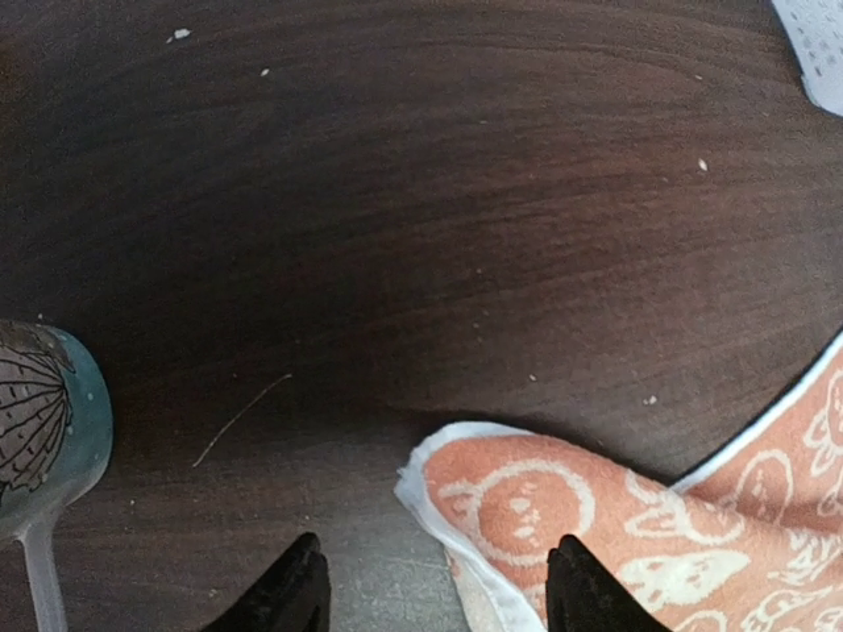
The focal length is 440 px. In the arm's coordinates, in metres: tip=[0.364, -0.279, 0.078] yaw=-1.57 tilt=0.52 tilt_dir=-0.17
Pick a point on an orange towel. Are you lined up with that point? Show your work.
Orange towel: at (730, 549)
Spot straight below the gripper: (422, 496)
Gap right in the picture: about 0.138 m
Gap up in the picture: about -0.039 m
Picture right, in the arm's axes = (cos(yaw), sin(yaw)) = (cos(-1.57), sin(-1.57)) = (0.001, -1.000)
Picture up, in the arm's axes = (-sin(yaw), cos(yaw)) = (1.000, 0.001)
Move = gap right * picture right + gap up * picture up = 0.138 * (0.001, -1.000) + (-0.039) * (1.000, 0.001) = (-0.039, -0.138) m
Target = tip + move = (0.364, -0.279) + (-0.039, -0.138) = (0.325, -0.417) m
Distance to move = sqrt((-0.039)^2 + (-0.138)^2) = 0.143 m
Lined up (within 0.02 m)? 0.143 >= 0.02, so no
